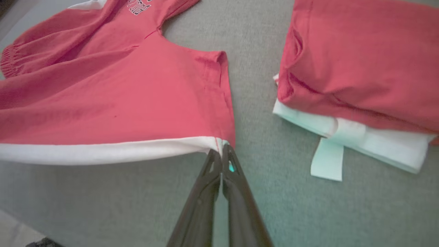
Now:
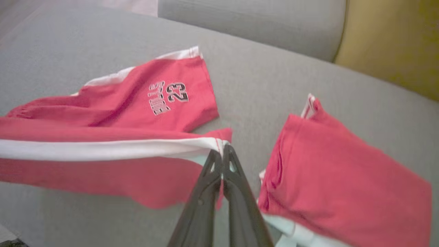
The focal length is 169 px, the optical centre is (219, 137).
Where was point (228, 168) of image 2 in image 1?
on the gripper
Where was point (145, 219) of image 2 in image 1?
[144, 162]
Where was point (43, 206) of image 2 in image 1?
[38, 177]
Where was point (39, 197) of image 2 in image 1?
[34, 169]
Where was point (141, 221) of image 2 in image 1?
[140, 166]
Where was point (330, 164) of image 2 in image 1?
[365, 33]
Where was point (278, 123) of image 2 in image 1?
[286, 22]
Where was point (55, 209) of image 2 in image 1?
[49, 176]
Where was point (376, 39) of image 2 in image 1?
out of view
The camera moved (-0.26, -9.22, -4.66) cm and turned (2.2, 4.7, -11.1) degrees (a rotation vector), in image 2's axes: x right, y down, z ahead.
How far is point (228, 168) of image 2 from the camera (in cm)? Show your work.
Same point in image 1: it moves with the camera, so can't triangulate
Depth ≈ 8.6 cm
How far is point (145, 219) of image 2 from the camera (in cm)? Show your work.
Same point in image 1: (144, 162)
Lens distortion: small
Without the rotation = (144, 162) rotated by (-2.2, -4.7, 11.1) degrees = (122, 153)
Shift in y = 153 - 219 = -66 px
Pixels from centre = 153 - 137 = 16 px
Depth = (focal length · move down - pixels from centre · move ahead) / shift = (169 · (-9.22) - 16 · (-4.66)) / (-66) = (-1558.18 - (-74.56)) / (-66) = -1483.62 / (-66) = 22.5 cm
